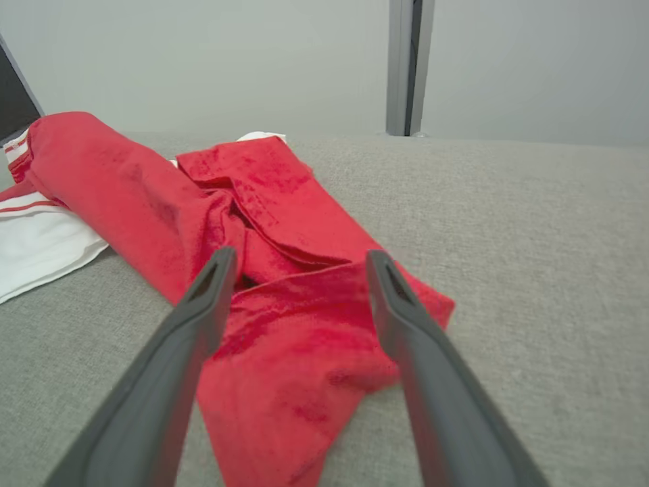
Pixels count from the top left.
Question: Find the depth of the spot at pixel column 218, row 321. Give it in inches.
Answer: 3.4 inches

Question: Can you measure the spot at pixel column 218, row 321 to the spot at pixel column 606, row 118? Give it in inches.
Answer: 27.3 inches

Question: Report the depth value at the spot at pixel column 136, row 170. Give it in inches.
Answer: 8.1 inches

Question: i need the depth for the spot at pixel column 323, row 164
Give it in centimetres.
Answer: 30.2 centimetres

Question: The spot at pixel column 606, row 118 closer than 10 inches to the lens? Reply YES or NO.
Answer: NO

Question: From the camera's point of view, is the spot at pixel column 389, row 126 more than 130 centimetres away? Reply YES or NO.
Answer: NO

